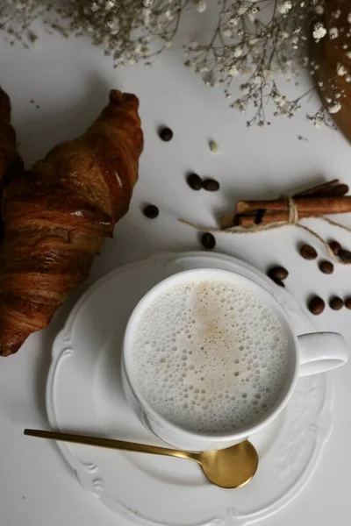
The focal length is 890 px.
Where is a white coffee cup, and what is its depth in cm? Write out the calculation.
Location: (299, 363)
Endpoints: (124, 387), (341, 337)
Span in the image = sqrt((341 - 124)^2 + (387 - 337)^2) = 223 px
Physical span ≈ 11.4 cm
Depth = focal length * physical span / span in the image = 890 * 11.4 / 223 = 45.5 cm
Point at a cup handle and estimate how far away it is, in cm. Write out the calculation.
Location: (321, 352)
Endpoints: (300, 359), (345, 344)
Span in the image = sqrt((345 - 300)^2 + (359 - 344)^2) = 47 px
Physical span ≈ 2.4 cm
Depth = focal length * physical span / span in the image = 890 * 2.4 / 47 = 45.4 cm
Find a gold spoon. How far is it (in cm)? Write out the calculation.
Location: (210, 461)
Endpoints: (24, 431), (255, 468)
Span in the image = sqrt((255 - 24)^2 + (468 - 431)^2) = 234 px
Physical span ≈ 13.0 cm
Depth = focal length * physical span / span in the image = 890 * 13.0 / 234 = 49.4 cm
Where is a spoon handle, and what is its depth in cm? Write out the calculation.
Location: (111, 444)
Endpoints: (24, 431), (196, 456)
Span in the image = sqrt((196 - 24)^2 + (456 - 431)^2) = 174 px
Physical span ≈ 9.5 cm
Depth = focal length * physical span / span in the image = 890 * 9.5 / 174 = 48.6 cm
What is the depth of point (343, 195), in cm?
56.0
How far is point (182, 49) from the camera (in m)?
0.581
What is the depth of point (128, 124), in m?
0.523
